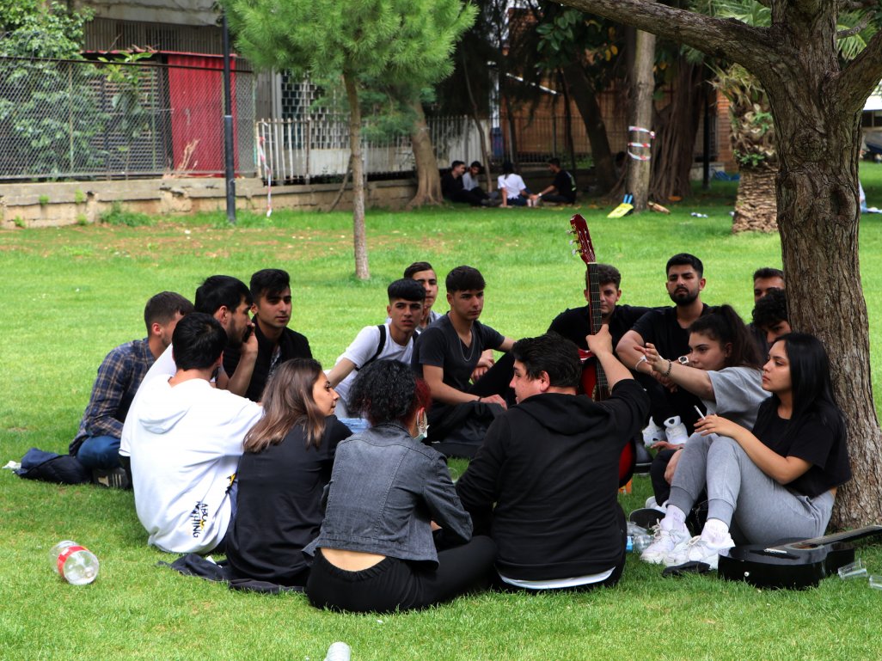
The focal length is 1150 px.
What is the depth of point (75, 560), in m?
4.945
